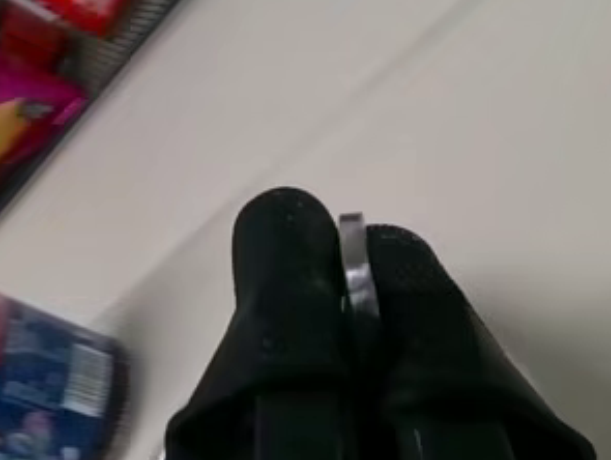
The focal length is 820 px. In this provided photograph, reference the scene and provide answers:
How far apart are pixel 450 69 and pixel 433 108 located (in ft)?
0.04

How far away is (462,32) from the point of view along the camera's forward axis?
0.24 m

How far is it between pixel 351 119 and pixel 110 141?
0.20m

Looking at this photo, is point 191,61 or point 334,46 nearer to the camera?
point 334,46

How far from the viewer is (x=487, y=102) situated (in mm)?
214

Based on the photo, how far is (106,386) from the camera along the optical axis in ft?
0.90

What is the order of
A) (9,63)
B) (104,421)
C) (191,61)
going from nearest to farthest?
(104,421) → (191,61) → (9,63)

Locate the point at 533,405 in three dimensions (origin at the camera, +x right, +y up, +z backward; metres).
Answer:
(0.018, -0.014, -0.067)

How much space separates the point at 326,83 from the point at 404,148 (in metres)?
0.06

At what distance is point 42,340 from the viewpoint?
267mm

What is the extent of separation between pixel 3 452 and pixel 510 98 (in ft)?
0.61

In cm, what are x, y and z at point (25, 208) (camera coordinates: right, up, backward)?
(-16.8, 1.3, -48.6)

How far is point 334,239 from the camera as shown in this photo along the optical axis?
8.9cm

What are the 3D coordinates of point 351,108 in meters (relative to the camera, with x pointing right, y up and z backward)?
(0.014, 0.038, -0.262)

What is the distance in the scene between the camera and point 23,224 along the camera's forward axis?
476mm

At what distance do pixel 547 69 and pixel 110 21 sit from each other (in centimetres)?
33.5

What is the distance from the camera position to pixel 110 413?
0.27 m

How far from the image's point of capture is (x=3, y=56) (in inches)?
18.72

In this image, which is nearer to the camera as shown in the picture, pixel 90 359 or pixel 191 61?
pixel 90 359

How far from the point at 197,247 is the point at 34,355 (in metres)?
0.07

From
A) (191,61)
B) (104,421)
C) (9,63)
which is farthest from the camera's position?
(9,63)

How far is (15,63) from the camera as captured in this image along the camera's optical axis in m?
0.48
